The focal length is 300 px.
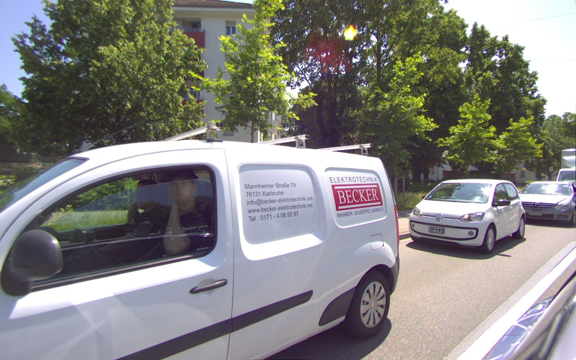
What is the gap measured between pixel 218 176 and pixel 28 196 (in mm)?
935

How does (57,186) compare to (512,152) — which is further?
(512,152)

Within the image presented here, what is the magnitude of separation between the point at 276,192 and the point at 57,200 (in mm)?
1297

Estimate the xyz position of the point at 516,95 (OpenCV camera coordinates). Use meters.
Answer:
(24.46, -8.22, 31.40)

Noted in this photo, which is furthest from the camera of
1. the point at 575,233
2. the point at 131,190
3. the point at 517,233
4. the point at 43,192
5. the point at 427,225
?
the point at 575,233

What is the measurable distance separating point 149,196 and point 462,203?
656 centimetres

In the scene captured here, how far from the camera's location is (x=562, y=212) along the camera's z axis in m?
9.56

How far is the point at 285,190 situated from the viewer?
232cm

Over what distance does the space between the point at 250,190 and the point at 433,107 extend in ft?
86.0

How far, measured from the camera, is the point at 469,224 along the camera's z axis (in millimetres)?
5759

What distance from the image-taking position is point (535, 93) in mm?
35037

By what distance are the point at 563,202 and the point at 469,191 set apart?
4.62m

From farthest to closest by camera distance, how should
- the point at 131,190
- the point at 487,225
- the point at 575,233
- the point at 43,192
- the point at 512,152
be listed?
the point at 512,152
the point at 575,233
the point at 487,225
the point at 131,190
the point at 43,192

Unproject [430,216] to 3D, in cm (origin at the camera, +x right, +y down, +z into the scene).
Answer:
(318, 84, 647)

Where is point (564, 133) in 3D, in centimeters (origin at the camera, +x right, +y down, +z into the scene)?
(4423, -663, 4695)

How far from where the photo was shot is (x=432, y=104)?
2456 centimetres

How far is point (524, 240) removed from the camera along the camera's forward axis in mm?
7169

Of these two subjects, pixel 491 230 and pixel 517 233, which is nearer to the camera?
pixel 491 230

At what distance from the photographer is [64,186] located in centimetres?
146

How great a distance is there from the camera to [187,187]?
1.99 meters

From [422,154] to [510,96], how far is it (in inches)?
498

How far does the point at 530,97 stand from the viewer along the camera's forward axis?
1298 inches

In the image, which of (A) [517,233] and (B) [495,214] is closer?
(B) [495,214]
